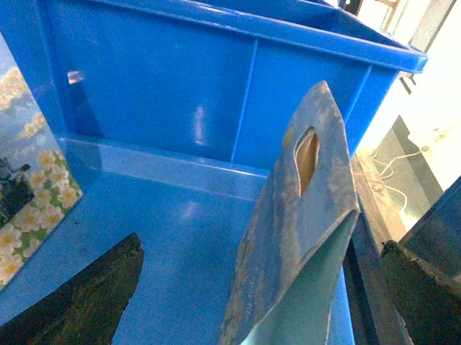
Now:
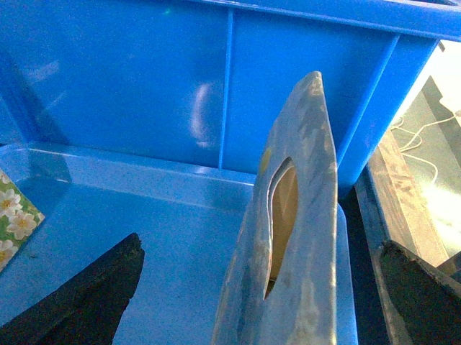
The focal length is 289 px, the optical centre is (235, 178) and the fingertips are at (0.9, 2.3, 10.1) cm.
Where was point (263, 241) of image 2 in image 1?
[293, 178]
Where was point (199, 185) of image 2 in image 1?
[214, 175]
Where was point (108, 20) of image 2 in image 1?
[149, 36]
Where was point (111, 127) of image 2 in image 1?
[142, 123]
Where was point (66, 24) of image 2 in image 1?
[113, 35]
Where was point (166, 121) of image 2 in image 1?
[190, 121]
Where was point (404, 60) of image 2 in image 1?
[374, 85]
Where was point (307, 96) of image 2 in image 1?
[320, 93]
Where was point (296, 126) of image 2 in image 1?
[313, 109]
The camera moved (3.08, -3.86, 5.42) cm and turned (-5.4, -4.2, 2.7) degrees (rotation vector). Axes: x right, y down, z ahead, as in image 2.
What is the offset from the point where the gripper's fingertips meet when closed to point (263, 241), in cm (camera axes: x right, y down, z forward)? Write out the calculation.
Same point in image 1: (293, 178)
Lens distortion: small
With the camera's turn undone = (293, 178) rotated by (5.4, 4.2, -2.7) degrees = (315, 147)
Parallax in y = 147 − 241 = -94 px
Pixels from centre = 147 − 178 = -31 px
Depth = (focal length × move down − pixels from centre × move ahead) ÷ parallax = (289 × (-3.86) − (-31) × 5.42) ÷ (-94) = (-1115.54 − (-168.02)) ÷ (-94) = -947.52 ÷ (-94) = 10.1 cm
Right of the camera = (x − centre x) × depth ÷ focal length = (263 − 235) × 10.1 ÷ 289 = 1.0 cm
Down from the camera = (y − centre y) × depth ÷ focal length = (241 − 178) × 10.1 ÷ 289 = 2.2 cm
From the fingertips = (right, down, depth) − fingertips = (1.0, 2.2, 10.1) − (0.9, 2.3, 10.1) = (0.1, -0.1, 0.0) cm
Would closing now pinch that exact spot? yes
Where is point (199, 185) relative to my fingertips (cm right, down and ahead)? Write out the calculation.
Same point in image 1: (214, 175)
Lens distortion: small
With the camera's turn undone = (214, 175) rotated by (5.4, 4.2, -2.7) degrees = (234, 148)
Parallax in y = 148 − 185 = -37 px
Pixels from centre = 148 − 178 = -30 px
Depth = (focal length × move down − pixels from centre × move ahead) ÷ parallax = (289 × (-3.86) − (-30) × 5.42) ÷ (-37) = (-1115.54 − (-162.6)) ÷ (-37) = -952.94 ÷ (-37) = 25.8 cm
Right of the camera = (x − centre x) × depth ÷ focal length = (199 − 235) × 25.8 ÷ 289 = -3.2 cm
Down from the camera = (y − centre y) × depth ÷ focal length = (185 − 178) × 25.8 ÷ 289 = 0.6 cm
From the fingertips = (right, down, depth) − fingertips = (-3.2, 0.6, 25.8) − (0.9, 2.3, 10.1) = (-4.1, -1.7, 15.7) cm
Would closing now pinch that exact spot? no
